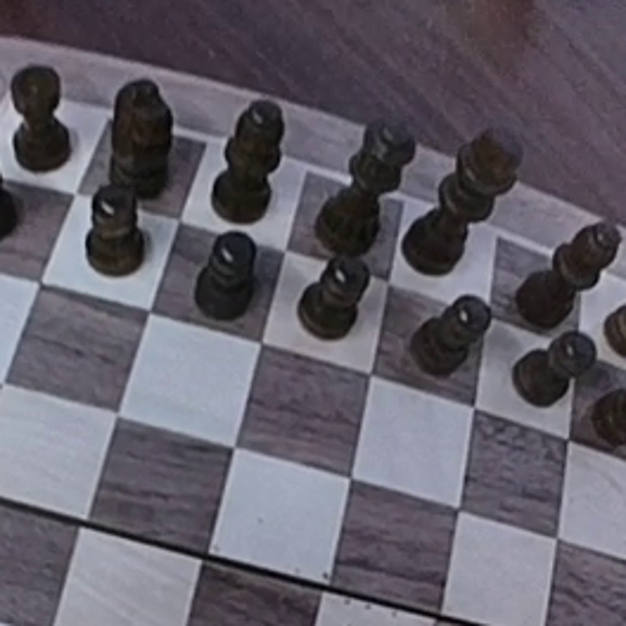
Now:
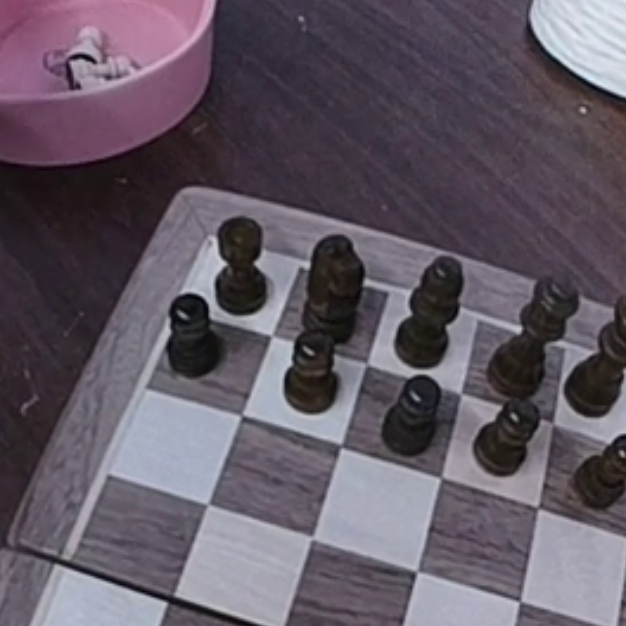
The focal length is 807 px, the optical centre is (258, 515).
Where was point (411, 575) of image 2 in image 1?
[227, 451]
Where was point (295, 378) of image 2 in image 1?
[96, 239]
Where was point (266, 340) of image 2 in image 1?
[69, 199]
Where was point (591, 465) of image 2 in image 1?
[430, 328]
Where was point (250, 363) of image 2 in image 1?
[50, 225]
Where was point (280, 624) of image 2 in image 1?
[84, 512]
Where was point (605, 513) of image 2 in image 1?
[447, 380]
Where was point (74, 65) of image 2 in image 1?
out of view
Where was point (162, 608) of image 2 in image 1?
out of view
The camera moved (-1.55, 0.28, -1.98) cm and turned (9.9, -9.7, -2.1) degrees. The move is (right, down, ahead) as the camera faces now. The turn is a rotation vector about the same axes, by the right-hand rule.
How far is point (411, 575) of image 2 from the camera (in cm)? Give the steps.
Same point in image 1: (227, 451)
Lens distortion: small
With the camera's turn undone = (227, 451) rotated by (-9.9, 9.7, 2.1) degrees = (364, 593)
Parallax in x = 364 - 411 = -47 px
Pixels from centre = 364 - 258 = 106 px
Depth = (focal length * move right - pixels from centre * move ahead) / parallax = (807 * (-1.55) - 106 * (-1.98)) / (-47) = (-1250.85 - (-209.88)) / (-47) = -1040.97 / (-47) = 22.1 cm
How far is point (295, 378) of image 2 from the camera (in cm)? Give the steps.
Same point in image 1: (96, 239)
Lens distortion: too large to triangulate
Depth ≈ 22.9 cm
